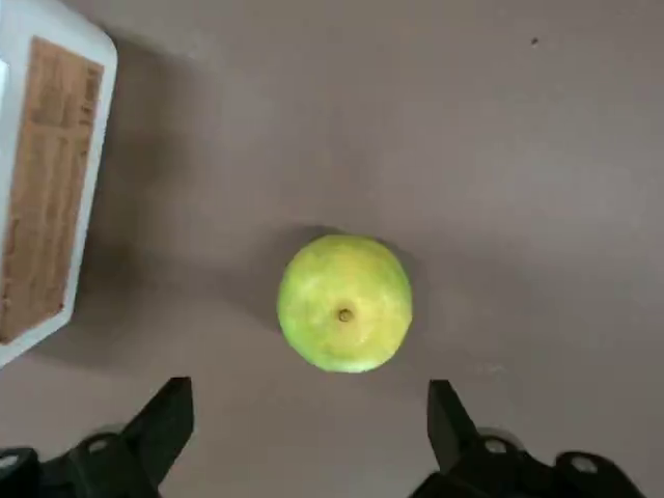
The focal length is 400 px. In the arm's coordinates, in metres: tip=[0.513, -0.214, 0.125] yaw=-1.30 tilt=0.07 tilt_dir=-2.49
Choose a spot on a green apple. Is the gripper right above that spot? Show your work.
Green apple: at (344, 305)
Where the gripper would land: (317, 327)
Gap right in the image ≈ 0.015 m
Gap up in the image ≈ 0.012 m
Image right, in the arm's axes = (cos(yaw), sin(yaw)) = (cos(-1.30), sin(-1.30)) = (0.267, -0.964)
Image up, in the arm's axes = (-sin(yaw), cos(yaw)) = (0.964, 0.267)
Move = gap right * image right + gap up * image up = 0.015 * (0.267, -0.964) + 0.012 * (0.964, 0.267) = (0.016, -0.011) m
Goal = tip + move = (0.513, -0.214) + (0.016, -0.011) = (0.529, -0.225) m
Distance to move = sqrt(0.016^2 + (-0.011)^2) = 0.019 m
Lined up (within 0.02 m)? 0.019 < 0.02, so yes
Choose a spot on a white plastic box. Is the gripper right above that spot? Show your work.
White plastic box: at (58, 61)
Where the gripper would land: (317, 327)
Gap right in the image ≈ -0.125 m
Gap up in the image ≈ 0.135 m
Image right, in the arm's axes = (cos(yaw), sin(yaw)) = (cos(-1.30), sin(-1.30)) = (0.267, -0.964)
Image up, in the arm's axes = (-sin(yaw), cos(yaw)) = (0.964, 0.267)
Move = gap right * image right + gap up * image up = -0.125 * (0.267, -0.964) + 0.135 * (0.964, 0.267) = (0.097, 0.157) m
Goal = tip + move = (0.513, -0.214) + (0.097, 0.157) = (0.610, -0.057) m
Distance to move = sqrt(0.097^2 + 0.157^2) = 0.185 m
Lined up (within 0.02 m)? 0.185 >= 0.02, so no
